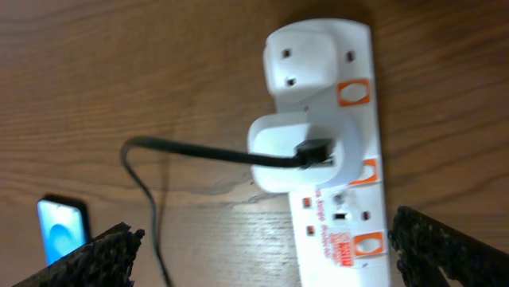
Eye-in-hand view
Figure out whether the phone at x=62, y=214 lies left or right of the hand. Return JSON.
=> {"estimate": "left"}
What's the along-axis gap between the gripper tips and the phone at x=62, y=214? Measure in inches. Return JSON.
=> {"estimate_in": 6.7}
